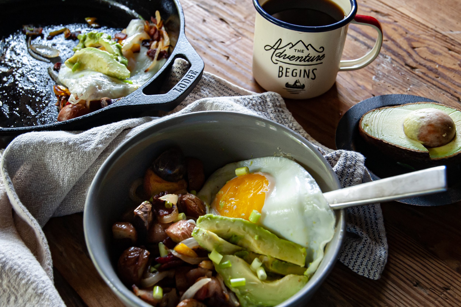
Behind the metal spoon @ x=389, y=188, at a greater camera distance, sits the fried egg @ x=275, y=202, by 5.6 cm.
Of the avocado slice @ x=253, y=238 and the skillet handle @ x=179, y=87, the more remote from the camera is the skillet handle.
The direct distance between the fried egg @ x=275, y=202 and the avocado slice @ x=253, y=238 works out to 3.4 cm.
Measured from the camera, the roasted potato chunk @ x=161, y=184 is 42.4 cm away.
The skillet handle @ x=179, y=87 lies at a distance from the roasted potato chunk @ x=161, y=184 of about 10.5 cm.
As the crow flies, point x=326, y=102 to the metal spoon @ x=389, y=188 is 23.2 cm.
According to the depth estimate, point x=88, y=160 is 44.6 cm from the camera.
